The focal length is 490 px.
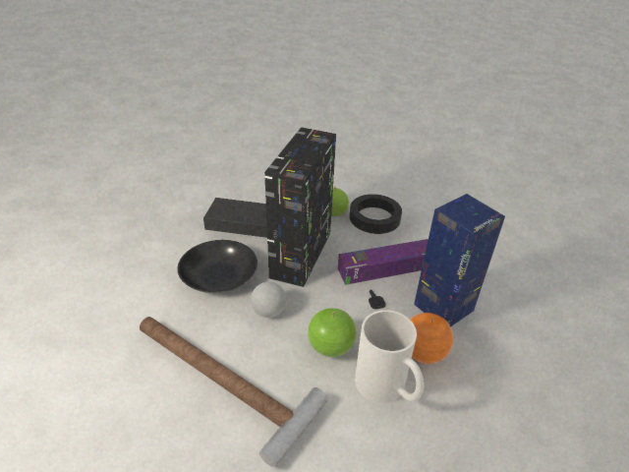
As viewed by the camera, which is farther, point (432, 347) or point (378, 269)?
point (378, 269)

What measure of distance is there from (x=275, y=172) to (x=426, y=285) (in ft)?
0.976

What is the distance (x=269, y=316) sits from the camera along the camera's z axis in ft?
2.536

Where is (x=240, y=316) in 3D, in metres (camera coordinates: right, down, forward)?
(-0.119, 0.129, 0.797)

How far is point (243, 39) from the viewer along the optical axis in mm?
1894

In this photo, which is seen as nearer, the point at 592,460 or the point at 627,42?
the point at 592,460

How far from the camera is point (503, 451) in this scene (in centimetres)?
62.3

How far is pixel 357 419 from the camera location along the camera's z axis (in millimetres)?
657

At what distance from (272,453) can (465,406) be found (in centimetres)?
27.4

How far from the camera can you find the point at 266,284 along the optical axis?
0.775 m

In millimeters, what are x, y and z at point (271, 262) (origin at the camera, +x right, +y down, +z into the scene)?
(-72, 44, 839)

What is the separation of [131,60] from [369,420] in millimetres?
1481

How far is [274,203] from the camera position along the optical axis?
76.0 centimetres

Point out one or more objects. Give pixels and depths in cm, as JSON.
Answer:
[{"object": "mug", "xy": [384, 366], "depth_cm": 62.6}, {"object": "box", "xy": [381, 262], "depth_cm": 85.2}]

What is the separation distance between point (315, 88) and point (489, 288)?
93.4cm

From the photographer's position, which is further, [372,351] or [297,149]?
[297,149]

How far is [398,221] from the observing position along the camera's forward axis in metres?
0.983

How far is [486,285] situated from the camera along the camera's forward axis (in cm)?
86.5
